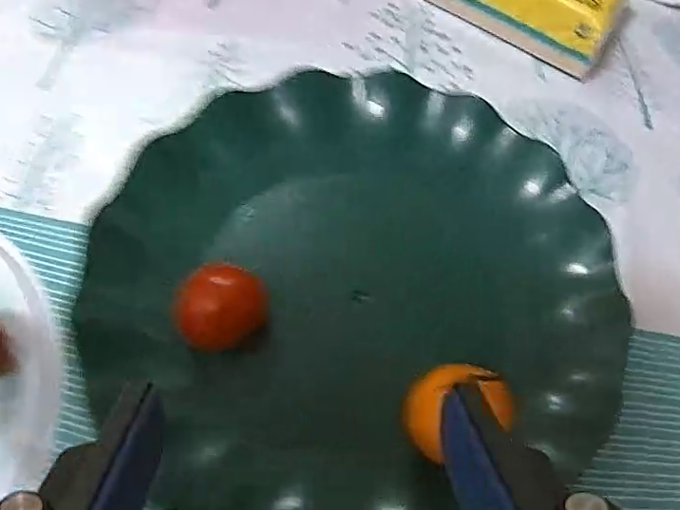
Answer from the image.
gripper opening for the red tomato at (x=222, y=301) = 3.7 cm
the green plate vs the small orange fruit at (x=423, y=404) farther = the green plate
